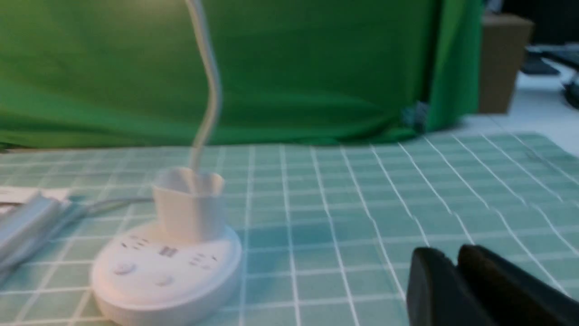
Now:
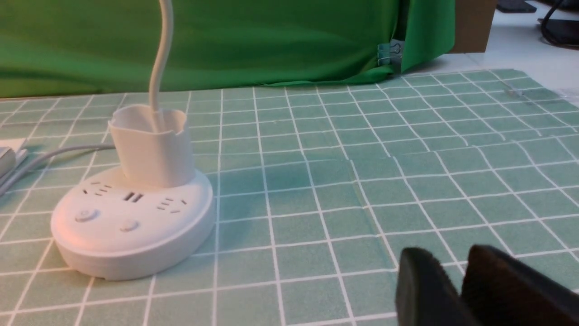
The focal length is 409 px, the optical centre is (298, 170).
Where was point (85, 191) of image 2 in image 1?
[124, 244]
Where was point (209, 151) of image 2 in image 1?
[237, 206]
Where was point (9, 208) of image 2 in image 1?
[51, 256]
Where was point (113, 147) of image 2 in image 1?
[149, 201]
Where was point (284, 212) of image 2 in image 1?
[308, 268]
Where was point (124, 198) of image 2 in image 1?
[159, 252]
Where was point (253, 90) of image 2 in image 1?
[281, 148]
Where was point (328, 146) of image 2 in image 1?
[351, 203]
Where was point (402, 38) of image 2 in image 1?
[427, 102]
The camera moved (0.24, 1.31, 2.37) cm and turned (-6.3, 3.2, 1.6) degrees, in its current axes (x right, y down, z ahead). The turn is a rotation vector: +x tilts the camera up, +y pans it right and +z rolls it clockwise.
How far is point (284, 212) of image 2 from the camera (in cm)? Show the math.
Match in image 1: (308, 268)
Lens distortion: small
Without the rotation = (308, 268) rotated by (6.3, -3.2, -1.6) degrees = (287, 221)
Shift in y = 221 - 212 = 9 px, too small to triangulate
Estimated depth ~ 38.7 cm
